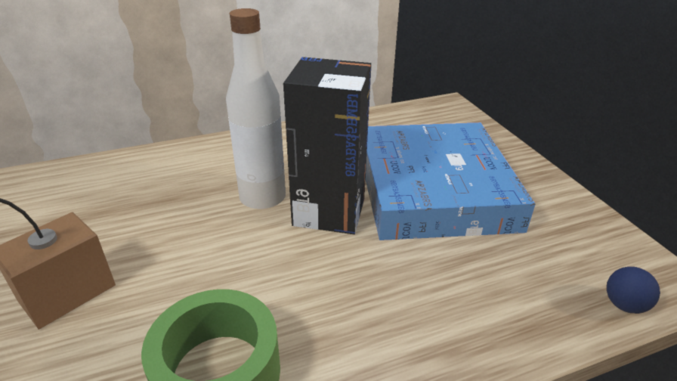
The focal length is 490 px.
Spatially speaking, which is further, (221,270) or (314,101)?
(221,270)

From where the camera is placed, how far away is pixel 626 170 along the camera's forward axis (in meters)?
2.271

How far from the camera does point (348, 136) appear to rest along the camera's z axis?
496 mm

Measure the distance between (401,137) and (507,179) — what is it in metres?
0.154

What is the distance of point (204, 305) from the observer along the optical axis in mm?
425

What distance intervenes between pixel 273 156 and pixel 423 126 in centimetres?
23.5

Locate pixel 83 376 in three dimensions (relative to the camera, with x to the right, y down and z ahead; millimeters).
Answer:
(-219, 160, 421)

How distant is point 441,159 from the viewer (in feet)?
2.044

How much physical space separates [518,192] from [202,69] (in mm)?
680

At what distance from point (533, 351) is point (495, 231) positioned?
160 millimetres

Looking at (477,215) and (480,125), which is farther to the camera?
(480,125)

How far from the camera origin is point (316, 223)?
0.573 meters

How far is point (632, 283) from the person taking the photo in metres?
0.460

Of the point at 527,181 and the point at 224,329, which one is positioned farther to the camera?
the point at 527,181

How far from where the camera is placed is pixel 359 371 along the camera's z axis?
1.401 ft

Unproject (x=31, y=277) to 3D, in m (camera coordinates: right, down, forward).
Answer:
(-0.270, 0.076, 0.430)

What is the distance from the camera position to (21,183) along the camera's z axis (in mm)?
649
